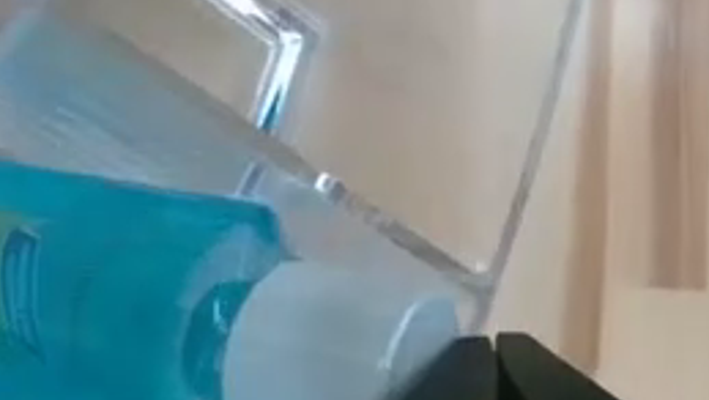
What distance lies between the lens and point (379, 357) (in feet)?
0.31

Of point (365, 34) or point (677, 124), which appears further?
point (677, 124)

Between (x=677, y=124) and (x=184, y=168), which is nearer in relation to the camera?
(x=184, y=168)

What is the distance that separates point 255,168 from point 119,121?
29mm

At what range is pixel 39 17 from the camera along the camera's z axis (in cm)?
16.7

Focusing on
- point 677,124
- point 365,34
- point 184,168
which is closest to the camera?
point 184,168

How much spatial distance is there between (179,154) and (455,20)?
7.8 centimetres

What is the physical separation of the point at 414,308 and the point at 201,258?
1.16 inches

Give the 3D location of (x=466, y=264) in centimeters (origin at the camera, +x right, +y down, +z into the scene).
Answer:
(2.7, 1.6, 21.3)

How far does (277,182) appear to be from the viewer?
18.9 centimetres

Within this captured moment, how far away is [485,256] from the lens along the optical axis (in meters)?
0.22

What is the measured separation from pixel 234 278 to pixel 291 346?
0.01 meters

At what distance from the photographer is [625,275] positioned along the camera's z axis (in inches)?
9.46

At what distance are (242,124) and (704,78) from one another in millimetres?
150

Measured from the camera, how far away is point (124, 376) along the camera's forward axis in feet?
0.36

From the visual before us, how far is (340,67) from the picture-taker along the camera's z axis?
19.9cm

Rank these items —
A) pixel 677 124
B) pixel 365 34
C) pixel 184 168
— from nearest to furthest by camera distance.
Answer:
pixel 184 168 → pixel 365 34 → pixel 677 124

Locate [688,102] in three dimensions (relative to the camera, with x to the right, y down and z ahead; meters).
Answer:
(0.099, -0.029, 0.256)

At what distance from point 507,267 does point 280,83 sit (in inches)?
2.91

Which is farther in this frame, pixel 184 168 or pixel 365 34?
pixel 365 34

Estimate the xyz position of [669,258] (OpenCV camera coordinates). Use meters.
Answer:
(0.091, 0.017, 0.249)

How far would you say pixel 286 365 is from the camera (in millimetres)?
99

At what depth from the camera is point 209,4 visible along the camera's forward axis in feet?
0.60
